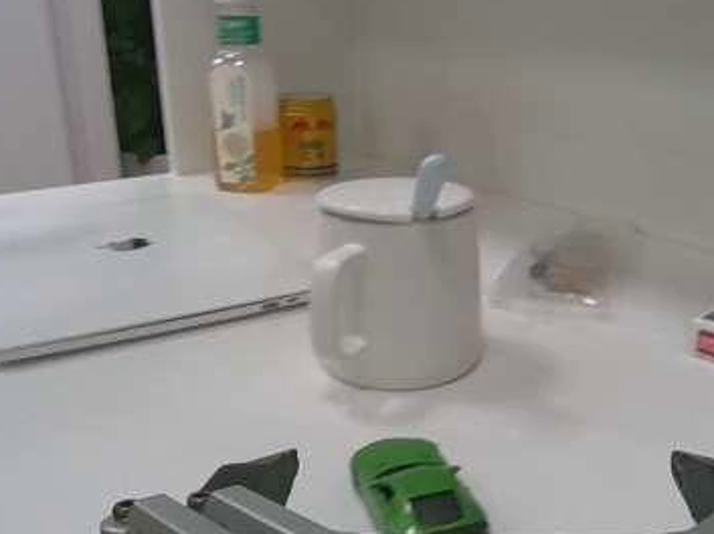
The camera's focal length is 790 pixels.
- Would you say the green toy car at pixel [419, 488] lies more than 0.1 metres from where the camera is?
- yes
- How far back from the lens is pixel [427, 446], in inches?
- ~12.1 inches
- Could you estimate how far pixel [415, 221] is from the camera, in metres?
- ~0.379 metres
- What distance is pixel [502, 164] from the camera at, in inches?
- ~30.1 inches
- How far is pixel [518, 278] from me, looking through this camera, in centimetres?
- ~52.7 centimetres
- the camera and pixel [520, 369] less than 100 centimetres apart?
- yes
